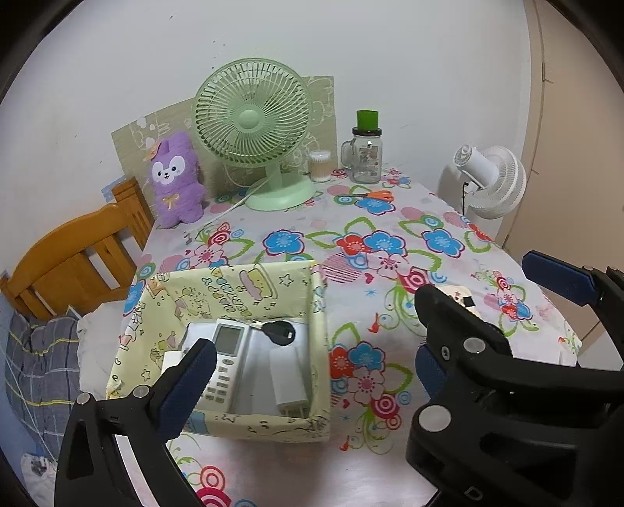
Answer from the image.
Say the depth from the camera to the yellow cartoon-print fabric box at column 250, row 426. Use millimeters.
approximately 125 millimeters
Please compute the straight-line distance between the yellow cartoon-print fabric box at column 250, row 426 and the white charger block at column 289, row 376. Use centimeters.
approximately 7.2 centimeters
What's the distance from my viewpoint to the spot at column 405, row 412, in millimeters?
approximately 203 millimeters
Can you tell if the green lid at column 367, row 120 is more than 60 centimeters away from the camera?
no
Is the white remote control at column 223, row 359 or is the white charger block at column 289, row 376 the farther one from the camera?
the white remote control
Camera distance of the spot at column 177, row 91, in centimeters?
approximately 37.7 centimeters
